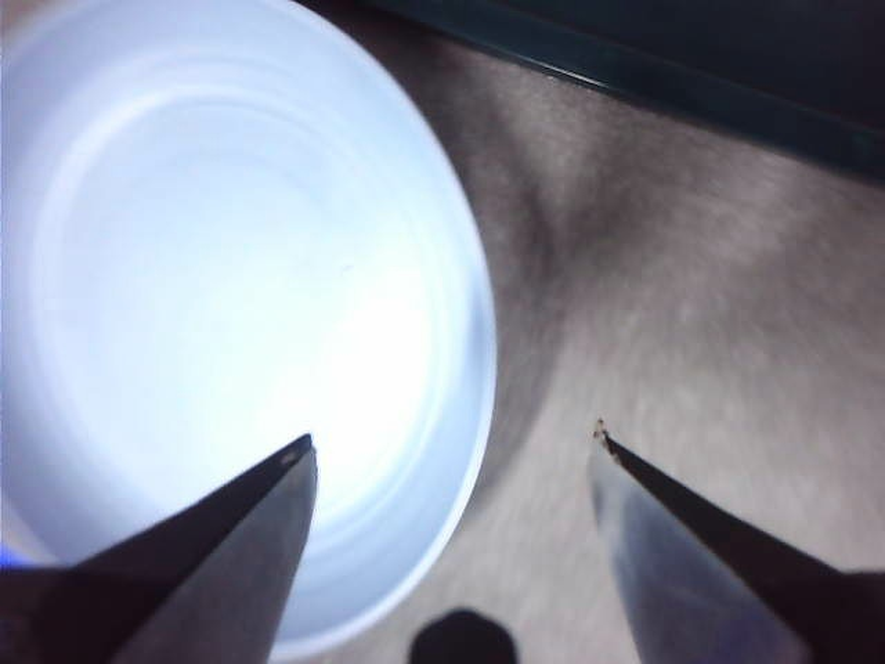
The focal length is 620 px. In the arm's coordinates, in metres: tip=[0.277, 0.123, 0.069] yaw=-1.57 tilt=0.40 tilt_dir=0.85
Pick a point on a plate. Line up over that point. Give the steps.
Plate: pixel (244, 263)
Going straight down, the gripper lands at: (519, 409)
Offset right in the picture: about -0.091 m
Offset up in the picture: about 0.041 m
Picture right, in the arm's axes = (cos(yaw), sin(yaw)) = (cos(-1.57), sin(-1.57)) = (0.001, -1.000)
Picture up, in the arm's axes = (-sin(yaw), cos(yaw)) = (1.000, 0.001)
Move = offset right * picture right + offset up * picture up = -0.091 * (0.001, -1.000) + 0.041 * (1.000, 0.001) = (0.041, 0.091) m
New position = tip + move = (0.277, 0.123) + (0.041, 0.091) = (0.318, 0.214) m
Length of the move = sqrt(0.041^2 + 0.091^2) = 0.100 m
Already lined up (within 0.02 m)? 0.100 >= 0.02, so no
